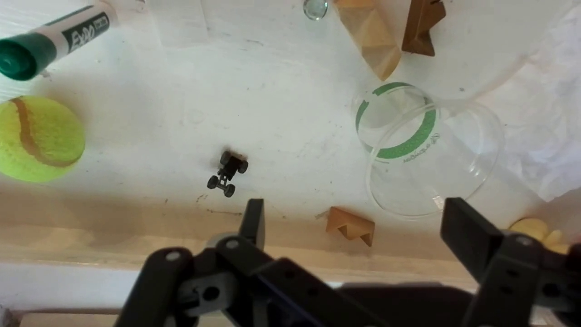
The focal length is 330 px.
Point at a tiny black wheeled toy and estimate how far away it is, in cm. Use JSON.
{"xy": [228, 172], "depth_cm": 31.2}
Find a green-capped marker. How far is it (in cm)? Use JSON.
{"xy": [55, 43], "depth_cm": 16.3}
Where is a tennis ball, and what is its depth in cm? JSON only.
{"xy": [38, 141], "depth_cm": 22.8}
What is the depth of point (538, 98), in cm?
31.2
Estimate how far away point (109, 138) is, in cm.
29.2
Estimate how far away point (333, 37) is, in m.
0.269
